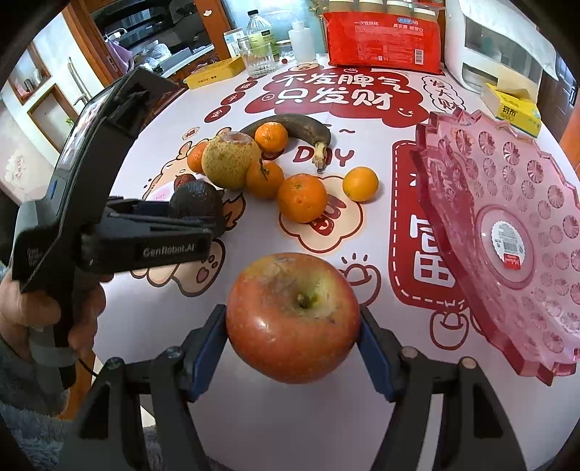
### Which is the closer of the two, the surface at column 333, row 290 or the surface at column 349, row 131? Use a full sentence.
Depth-wise, of the surface at column 333, row 290 and the surface at column 349, row 131, the nearer is the surface at column 333, row 290.

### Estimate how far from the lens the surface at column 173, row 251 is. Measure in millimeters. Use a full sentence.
The z-distance from the camera to the surface at column 173, row 251 is 112 mm.

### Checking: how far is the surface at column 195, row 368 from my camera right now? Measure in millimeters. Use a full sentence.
The surface at column 195, row 368 sits 67 mm from the camera.

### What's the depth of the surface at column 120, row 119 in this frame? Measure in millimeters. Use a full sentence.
In camera coordinates, the surface at column 120, row 119 has a depth of 67 mm.

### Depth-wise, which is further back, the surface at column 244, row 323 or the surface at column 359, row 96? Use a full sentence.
For the surface at column 244, row 323 versus the surface at column 359, row 96, the deeper object is the surface at column 359, row 96.

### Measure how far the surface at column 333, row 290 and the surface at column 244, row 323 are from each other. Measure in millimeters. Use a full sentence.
Measured in 3D, the distance from the surface at column 333, row 290 to the surface at column 244, row 323 is 40 mm.

